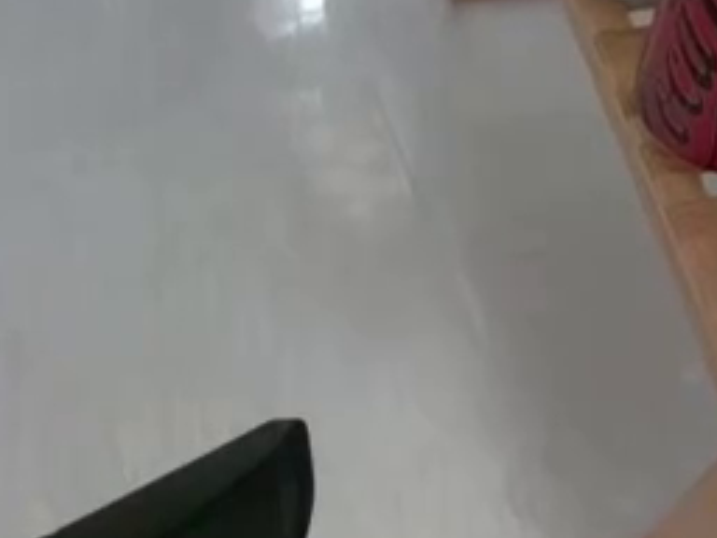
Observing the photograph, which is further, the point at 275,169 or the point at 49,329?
the point at 275,169

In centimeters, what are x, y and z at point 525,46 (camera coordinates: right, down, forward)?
(10.5, -14.0, 57.5)

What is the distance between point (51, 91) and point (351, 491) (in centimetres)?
29.3

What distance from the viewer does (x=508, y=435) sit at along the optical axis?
17.29 inches

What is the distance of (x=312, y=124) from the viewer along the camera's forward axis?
546mm

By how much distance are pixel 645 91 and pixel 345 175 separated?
244 millimetres

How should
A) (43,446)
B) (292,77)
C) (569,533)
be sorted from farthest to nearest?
(292,77), (43,446), (569,533)

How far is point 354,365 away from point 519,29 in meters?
0.255

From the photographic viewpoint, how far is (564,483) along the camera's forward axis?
0.425m

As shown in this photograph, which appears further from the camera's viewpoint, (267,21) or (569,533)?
(267,21)

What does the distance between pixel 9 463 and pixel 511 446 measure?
0.228 meters

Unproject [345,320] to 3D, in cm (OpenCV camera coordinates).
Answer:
(-0.5, 2.7, 47.7)

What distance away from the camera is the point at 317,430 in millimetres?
447

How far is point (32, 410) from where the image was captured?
460 millimetres

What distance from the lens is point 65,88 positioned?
0.564m

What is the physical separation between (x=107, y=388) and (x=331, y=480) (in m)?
0.117

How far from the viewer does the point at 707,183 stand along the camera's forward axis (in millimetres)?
308

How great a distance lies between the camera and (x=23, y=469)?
0.444 m

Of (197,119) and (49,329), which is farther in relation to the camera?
(197,119)

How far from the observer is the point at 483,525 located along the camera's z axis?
417 mm

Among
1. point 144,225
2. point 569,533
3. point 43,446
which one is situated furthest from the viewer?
point 144,225

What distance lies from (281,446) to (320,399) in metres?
0.358

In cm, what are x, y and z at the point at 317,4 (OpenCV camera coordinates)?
(-2.2, -16.4, 59.7)
